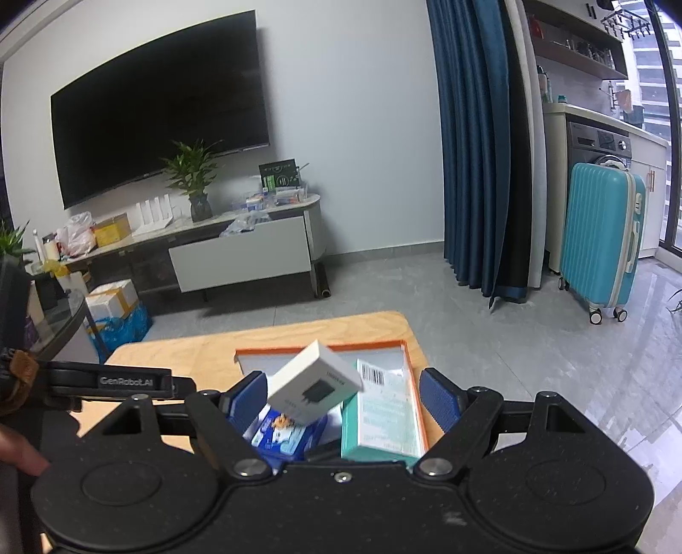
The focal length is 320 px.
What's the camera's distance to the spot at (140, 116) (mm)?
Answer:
1132 millimetres
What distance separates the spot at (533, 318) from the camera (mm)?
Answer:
1047 millimetres
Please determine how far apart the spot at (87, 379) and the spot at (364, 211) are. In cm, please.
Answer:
154.5 centimetres
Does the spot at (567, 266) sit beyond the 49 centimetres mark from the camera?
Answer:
yes
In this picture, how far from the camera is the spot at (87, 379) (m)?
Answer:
0.140 metres
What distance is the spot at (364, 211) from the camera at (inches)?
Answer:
62.1 inches
